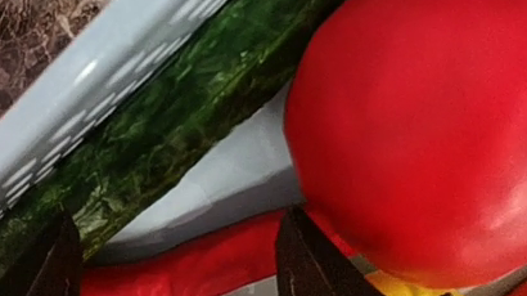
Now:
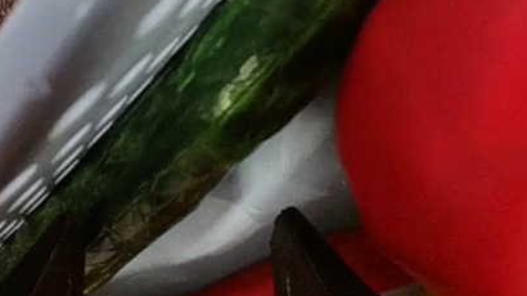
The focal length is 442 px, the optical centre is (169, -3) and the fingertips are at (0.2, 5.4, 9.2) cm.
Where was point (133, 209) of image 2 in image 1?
[129, 180]
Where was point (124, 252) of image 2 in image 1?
[114, 222]
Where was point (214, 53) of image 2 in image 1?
[207, 51]
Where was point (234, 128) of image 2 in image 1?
[220, 110]
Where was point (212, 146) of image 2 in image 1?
[202, 124]
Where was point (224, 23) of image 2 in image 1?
[216, 30]
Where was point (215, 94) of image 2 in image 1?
[206, 83]
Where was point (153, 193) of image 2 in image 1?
[148, 165]
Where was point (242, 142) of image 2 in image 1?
[224, 121]
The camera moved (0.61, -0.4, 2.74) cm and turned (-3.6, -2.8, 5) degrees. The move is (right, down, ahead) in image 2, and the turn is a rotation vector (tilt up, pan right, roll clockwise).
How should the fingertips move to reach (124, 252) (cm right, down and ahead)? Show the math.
Same point in image 1: (114, 222)
Lens distortion: too large to triangulate
Depth by eye: about 9.4 cm
Right of the camera: about -1.1 cm
Down from the camera: about 6.2 cm
From the fingertips = (right, down, depth) - fingertips = (-1.1, 6.2, 9.4) - (0.2, 5.4, 9.2) = (-1.3, 0.8, 0.2) cm
Would the fingertips close on that exact spot? yes
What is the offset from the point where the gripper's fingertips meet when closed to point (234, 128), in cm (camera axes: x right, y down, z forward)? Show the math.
Same point in image 1: (220, 110)
Lens distortion: small
Without the rotation = (220, 110) rotated by (3.6, 2.8, -5) degrees = (250, 76)
Disparity in y = 76 - 128 = -52 px
Pixels from centre = 76 - (-3) = 79 px
Depth = (focal length * move down - pixels from centre * move ahead) / disparity = (442 * (-0.4) - 79 * 2.74) / (-52) = (-176.8 - 216.46) / (-52) = -393.26 / (-52) = 7.6 cm
Right of the camera = (x - centre x) * depth / focal length = (234 - 169) * 7.6 / 442 = 1.1 cm
Down from the camera = (y - centre y) * depth / focal length = (128 - (-3)) * 7.6 / 442 = 2.3 cm
From the fingertips = (right, down, depth) - fingertips = (1.1, 2.3, 7.6) - (0.2, 5.4, 9.2) = (0.9, -3.1, -1.6) cm
Would the fingertips close on that exact spot? no
